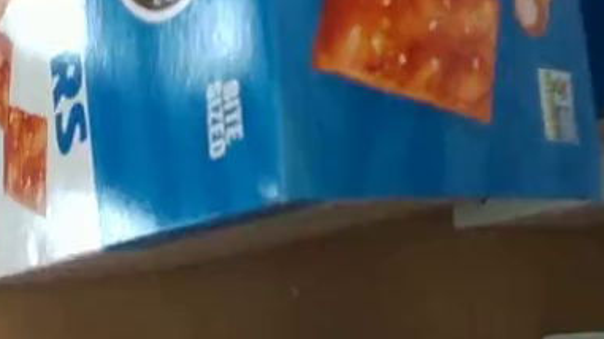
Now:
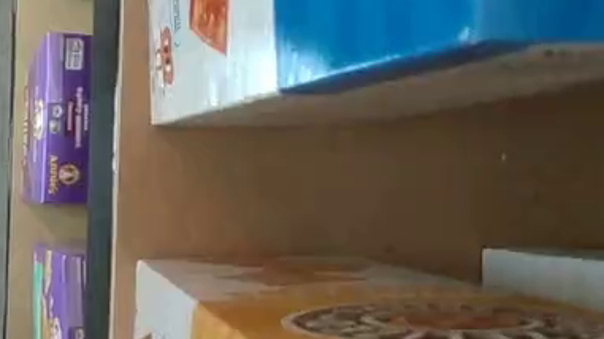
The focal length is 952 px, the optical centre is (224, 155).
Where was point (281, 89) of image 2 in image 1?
[104, 247]
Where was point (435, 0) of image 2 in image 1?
[245, 168]
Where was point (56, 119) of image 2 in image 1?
out of view
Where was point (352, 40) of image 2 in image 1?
[173, 201]
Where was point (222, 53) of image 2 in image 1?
[41, 215]
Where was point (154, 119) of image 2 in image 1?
out of view
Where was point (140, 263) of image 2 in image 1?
out of view
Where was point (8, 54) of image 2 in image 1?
out of view
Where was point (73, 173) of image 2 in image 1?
out of view
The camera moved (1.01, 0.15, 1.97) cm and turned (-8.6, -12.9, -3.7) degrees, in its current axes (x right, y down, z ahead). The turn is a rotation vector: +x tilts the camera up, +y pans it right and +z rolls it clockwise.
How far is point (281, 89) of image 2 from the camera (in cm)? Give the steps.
In image 1: (104, 247)
Lens distortion: small
Corrected for the turn = (104, 247) rotated by (8.6, 12.9, 3.7) degrees = (319, 102)
Disparity in x = 319 - 281 = 38 px
Pixels from centre = 319 - 224 = 95 px
Depth = (focal length * move right - pixels from centre * move ahead) / disparity = (952 * 1.01 - 95 * 1.97) / 38 = (961.52 - 187.15) / 38 = 774.37 / 38 = 20.4 cm
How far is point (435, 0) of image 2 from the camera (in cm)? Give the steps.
In image 1: (245, 168)
Lens distortion: small
Corrected for the turn = (245, 168) rotated by (8.6, 12.9, 3.7) degrees = (470, 30)
Disparity in x = 470 - 435 = 35 px
Pixels from centre = 470 - 224 = 246 px
Depth = (focal length * move right - pixels from centre * move ahead) / disparity = (952 * 1.01 - 246 * 1.97) / 35 = (961.52 - 484.62) / 35 = 476.9 / 35 = 13.6 cm
